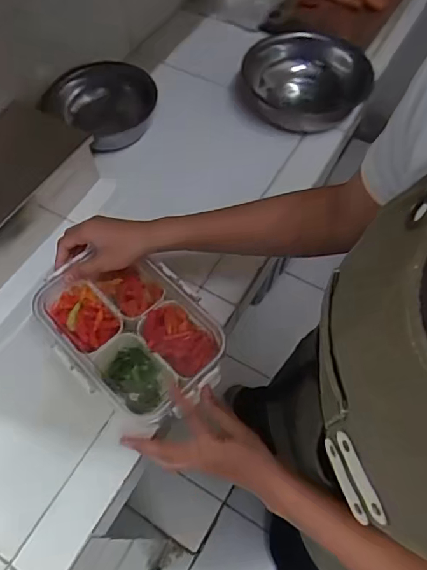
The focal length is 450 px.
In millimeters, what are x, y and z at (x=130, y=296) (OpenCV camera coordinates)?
(-111, 15, 598)

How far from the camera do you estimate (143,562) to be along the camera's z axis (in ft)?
4.040

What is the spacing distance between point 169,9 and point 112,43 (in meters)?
0.184

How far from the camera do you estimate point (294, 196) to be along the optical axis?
520 mm

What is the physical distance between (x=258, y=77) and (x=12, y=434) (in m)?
0.715

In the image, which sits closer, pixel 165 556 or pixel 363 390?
pixel 363 390

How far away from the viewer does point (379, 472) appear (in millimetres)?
295

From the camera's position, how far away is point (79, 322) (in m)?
0.559

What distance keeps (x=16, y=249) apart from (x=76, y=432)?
29.8 cm

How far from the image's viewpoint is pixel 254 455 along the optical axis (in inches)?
18.51

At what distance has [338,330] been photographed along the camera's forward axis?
0.320 m

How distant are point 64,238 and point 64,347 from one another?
5.31 inches

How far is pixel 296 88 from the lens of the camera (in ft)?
2.960

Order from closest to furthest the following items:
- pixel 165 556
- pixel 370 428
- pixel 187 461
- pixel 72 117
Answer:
pixel 370 428, pixel 187 461, pixel 72 117, pixel 165 556

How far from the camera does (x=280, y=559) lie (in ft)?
3.965

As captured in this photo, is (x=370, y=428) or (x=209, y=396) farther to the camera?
(x=209, y=396)

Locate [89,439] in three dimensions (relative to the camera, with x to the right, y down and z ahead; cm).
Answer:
(-15.2, 19.0, 54.5)

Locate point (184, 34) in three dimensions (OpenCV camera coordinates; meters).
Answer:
(-0.069, -0.596, 1.087)

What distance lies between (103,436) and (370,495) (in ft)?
1.131

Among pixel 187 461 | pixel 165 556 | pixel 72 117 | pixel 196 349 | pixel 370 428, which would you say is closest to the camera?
pixel 370 428

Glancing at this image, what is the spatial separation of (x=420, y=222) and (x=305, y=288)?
100.1 cm

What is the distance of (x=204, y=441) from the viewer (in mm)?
471

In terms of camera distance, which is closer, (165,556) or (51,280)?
(51,280)
